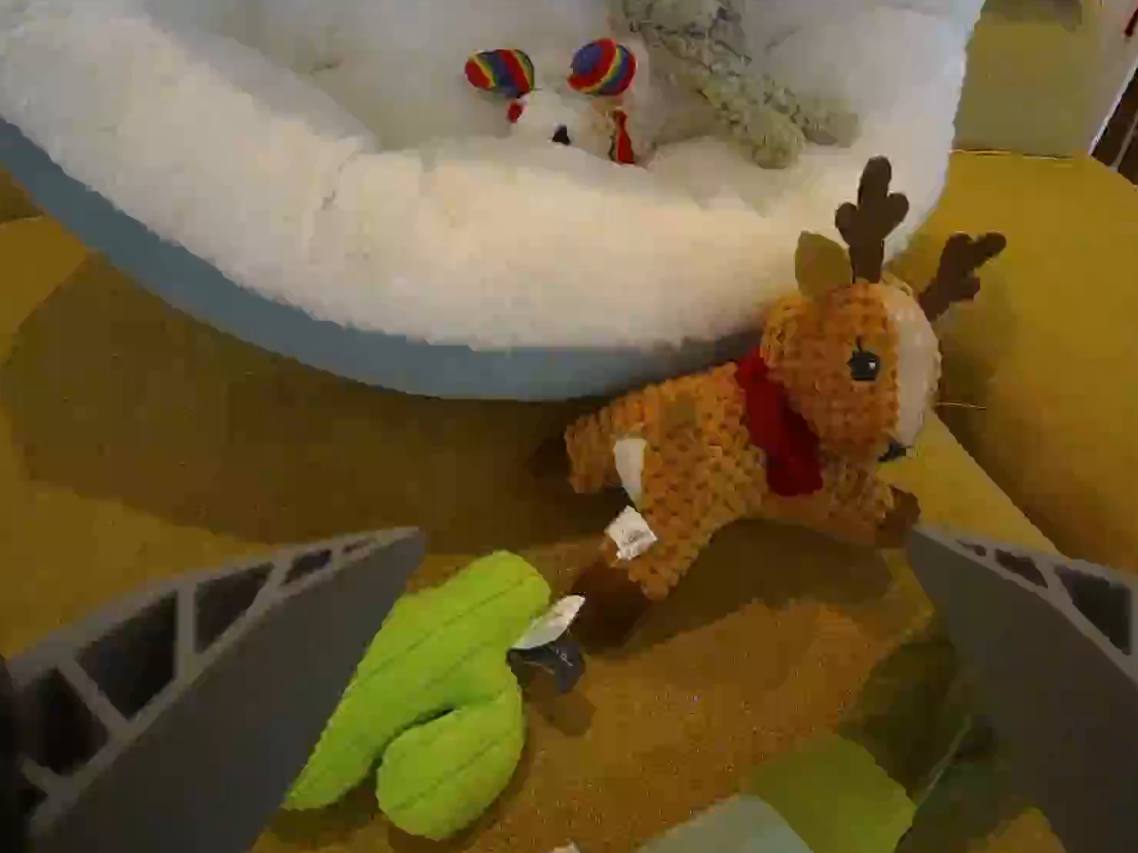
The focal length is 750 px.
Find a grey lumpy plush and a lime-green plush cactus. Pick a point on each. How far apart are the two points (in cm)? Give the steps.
Grey lumpy plush: pixel (689, 22), depth ≈ 35.4 cm
Lime-green plush cactus: pixel (429, 712), depth ≈ 21.1 cm
Offset across the image ≈ 27.5 cm
Depth offset = 35.4 − 21.1 = 14.3 cm
Distance = √(offset across the image² + depth offset²) = √(27.5² + 14.3²) = 31.0 cm
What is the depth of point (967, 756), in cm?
21.6
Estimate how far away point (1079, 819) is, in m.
0.07
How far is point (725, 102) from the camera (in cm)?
34.9
